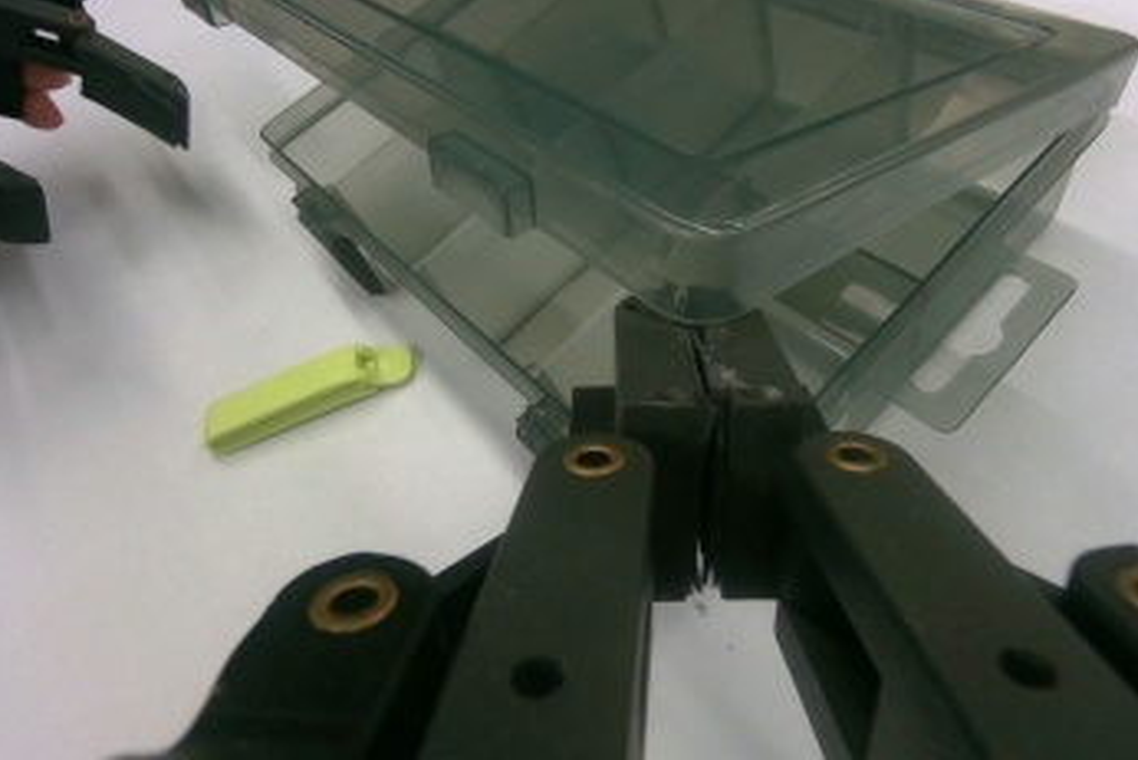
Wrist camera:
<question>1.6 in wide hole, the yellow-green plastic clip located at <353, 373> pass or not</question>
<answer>yes</answer>
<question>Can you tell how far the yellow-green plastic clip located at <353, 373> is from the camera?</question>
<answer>20.1 cm from the camera.</answer>
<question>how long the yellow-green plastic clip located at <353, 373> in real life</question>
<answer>About 6.3 cm.</answer>
